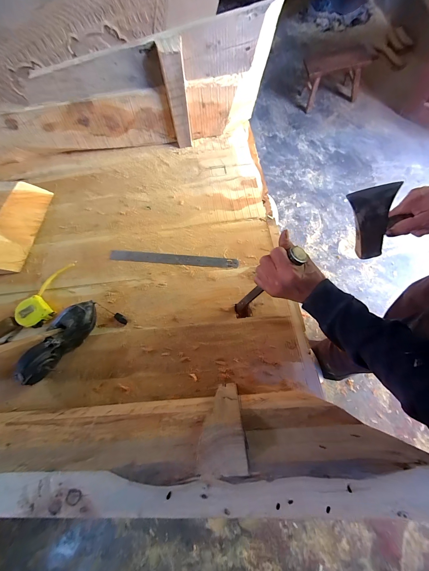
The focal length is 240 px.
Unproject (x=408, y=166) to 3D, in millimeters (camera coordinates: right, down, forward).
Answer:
(1265, -773, 1563)

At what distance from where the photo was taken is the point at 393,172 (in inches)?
61.48

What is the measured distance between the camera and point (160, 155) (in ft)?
2.48

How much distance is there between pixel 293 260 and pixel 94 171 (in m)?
0.69

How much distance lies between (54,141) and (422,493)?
1062 millimetres

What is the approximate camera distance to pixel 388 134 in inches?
64.43

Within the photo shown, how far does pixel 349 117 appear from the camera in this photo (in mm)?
1770

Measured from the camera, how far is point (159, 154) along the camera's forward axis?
757mm

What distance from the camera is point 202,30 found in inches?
23.23

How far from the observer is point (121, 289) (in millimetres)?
599

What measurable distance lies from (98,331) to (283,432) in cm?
44.1

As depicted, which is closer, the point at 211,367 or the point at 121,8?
the point at 211,367

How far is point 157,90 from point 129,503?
0.87 metres

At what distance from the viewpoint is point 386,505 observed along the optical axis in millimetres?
248

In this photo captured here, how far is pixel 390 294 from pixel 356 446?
1193 mm

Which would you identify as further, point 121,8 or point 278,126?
point 278,126

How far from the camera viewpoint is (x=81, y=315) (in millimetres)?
529

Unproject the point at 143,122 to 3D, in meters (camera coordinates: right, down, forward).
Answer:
(-0.208, -0.477, 0.703)

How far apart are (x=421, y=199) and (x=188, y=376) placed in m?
0.54

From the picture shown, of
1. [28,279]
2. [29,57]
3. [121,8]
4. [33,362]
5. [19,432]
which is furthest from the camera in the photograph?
[29,57]

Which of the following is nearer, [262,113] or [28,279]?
[28,279]

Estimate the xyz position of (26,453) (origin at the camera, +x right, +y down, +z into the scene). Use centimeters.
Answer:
(-27.2, 24.3, 34.8)

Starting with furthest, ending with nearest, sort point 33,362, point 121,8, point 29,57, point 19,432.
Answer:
1. point 29,57
2. point 121,8
3. point 33,362
4. point 19,432
